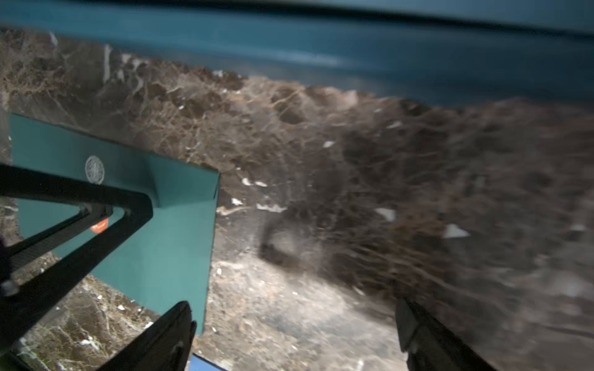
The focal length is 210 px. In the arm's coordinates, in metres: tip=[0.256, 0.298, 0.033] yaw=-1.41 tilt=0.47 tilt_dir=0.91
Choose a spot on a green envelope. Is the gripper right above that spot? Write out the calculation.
Green envelope: at (157, 268)
Spot straight below the gripper: (307, 283)
Error right in the image ≈ -0.111 m
Error up in the image ≈ -0.009 m (measured in the arm's xy plane; from this camera angle, the point appears above the landing spot)
Image right, in the arm's axes = (cos(yaw), sin(yaw)) = (cos(-1.41), sin(-1.41)) = (0.160, -0.987)
Image up, in the arm's axes = (-sin(yaw), cos(yaw)) = (0.987, 0.160)
Move = error right · image right + error up · image up = -0.111 · (0.160, -0.987) + (-0.009) · (0.987, 0.160) = (-0.027, 0.108) m
Target = tip + move = (0.256, 0.298) + (-0.027, 0.108) = (0.229, 0.406) m
Length of the move = √((-0.027)² + 0.108²) = 0.111 m
Lined up (within 0.02 m)? 0.111 ≥ 0.02, so no
